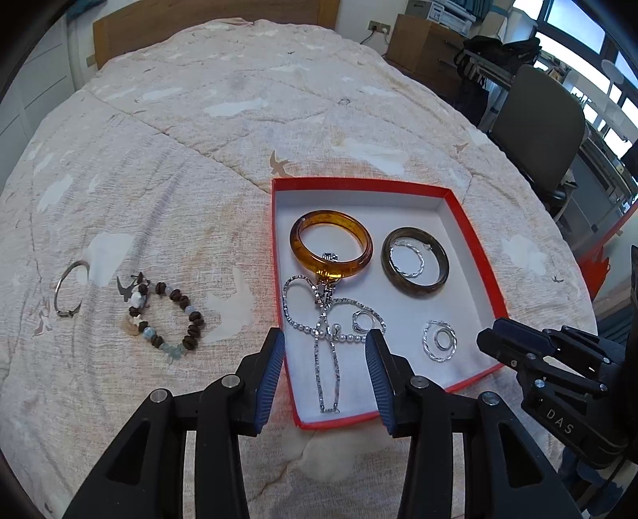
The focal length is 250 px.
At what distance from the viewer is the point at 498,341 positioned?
0.133 metres

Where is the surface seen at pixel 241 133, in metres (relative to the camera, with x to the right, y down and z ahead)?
(-0.117, -0.196, 0.296)

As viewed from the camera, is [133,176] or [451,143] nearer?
[133,176]

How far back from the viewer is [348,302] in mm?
206

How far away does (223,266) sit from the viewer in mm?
194

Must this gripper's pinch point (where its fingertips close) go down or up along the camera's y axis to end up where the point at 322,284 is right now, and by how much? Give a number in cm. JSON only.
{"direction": "up", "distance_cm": 2.5}

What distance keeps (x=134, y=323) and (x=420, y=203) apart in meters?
0.316

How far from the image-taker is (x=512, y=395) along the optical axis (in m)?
0.175

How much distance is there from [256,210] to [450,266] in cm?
21.1

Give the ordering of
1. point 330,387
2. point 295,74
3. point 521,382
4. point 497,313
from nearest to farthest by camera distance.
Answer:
point 521,382, point 330,387, point 497,313, point 295,74

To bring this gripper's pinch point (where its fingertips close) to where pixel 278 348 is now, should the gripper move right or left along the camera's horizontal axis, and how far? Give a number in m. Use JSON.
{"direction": "left", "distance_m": 0.021}

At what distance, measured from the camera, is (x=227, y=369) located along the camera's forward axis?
0.521 feet

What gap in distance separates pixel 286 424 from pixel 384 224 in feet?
0.684

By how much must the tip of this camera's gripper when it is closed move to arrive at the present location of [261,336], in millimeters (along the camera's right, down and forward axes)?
(-47, 13, 45)

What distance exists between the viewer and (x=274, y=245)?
182mm

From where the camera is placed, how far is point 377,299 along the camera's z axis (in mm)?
211

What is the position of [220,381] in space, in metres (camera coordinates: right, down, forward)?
(-0.037, 0.038, 0.075)

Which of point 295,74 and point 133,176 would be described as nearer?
point 133,176

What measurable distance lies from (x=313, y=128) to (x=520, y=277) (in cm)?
36.3

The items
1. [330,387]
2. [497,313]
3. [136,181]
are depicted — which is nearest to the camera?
[330,387]

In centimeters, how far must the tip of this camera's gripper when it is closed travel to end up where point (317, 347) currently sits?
5.6

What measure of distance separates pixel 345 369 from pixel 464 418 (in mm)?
124

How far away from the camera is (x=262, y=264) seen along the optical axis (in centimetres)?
20.3

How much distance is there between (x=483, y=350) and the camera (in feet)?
0.474

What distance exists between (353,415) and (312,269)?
0.391ft

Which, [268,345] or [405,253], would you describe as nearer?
[268,345]

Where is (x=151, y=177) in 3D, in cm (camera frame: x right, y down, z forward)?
(-21.6, -11.8, 23.3)
